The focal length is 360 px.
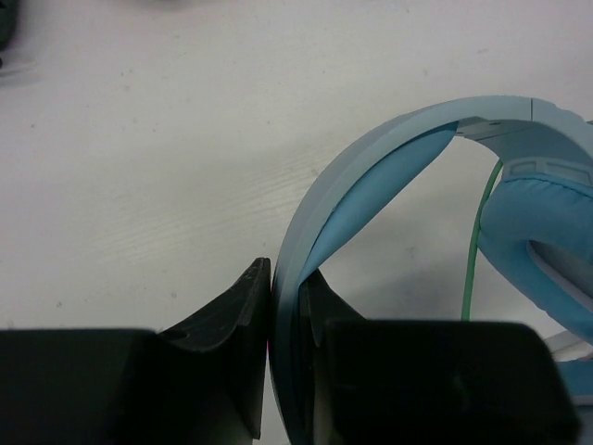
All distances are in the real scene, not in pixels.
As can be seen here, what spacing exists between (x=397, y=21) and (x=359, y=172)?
30.0cm

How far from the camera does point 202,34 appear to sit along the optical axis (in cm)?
32.5

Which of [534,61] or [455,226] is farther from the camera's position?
[534,61]

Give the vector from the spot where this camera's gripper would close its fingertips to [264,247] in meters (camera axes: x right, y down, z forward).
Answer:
(-0.024, 0.001, 0.161)

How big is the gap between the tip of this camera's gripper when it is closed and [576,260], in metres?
0.13

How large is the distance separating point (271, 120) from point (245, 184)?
63 mm

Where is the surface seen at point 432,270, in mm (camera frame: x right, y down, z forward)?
(118, 38, 320)

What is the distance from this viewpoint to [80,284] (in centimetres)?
29.6

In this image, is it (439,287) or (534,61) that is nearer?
(439,287)

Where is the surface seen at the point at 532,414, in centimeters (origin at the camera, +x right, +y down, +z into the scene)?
(1.9, 1.5, 2.9)

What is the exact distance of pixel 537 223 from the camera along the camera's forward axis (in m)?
0.15

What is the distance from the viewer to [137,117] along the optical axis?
1.028ft

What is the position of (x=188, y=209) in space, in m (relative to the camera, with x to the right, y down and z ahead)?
(-0.094, -0.015, 0.309)

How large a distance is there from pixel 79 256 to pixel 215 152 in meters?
0.14

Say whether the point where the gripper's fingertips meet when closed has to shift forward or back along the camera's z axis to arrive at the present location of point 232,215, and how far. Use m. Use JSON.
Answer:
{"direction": "forward", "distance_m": 0.162}

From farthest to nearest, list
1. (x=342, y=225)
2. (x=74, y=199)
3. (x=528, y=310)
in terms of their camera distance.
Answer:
(x=528, y=310), (x=74, y=199), (x=342, y=225)

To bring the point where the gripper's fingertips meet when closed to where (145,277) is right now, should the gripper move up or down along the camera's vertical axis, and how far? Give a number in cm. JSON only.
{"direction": "down", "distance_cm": 2.6}

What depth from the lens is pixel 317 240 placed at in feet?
0.37

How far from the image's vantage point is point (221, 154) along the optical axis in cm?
31.6

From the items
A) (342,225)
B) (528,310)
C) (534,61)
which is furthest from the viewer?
(534,61)

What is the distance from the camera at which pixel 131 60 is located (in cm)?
31.8

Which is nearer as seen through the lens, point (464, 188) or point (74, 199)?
point (74, 199)

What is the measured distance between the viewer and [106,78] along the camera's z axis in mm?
315

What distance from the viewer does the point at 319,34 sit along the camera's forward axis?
334 millimetres

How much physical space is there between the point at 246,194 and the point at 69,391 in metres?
0.29

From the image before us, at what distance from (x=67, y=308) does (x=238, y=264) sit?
0.14 m

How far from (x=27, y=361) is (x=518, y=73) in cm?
42.5
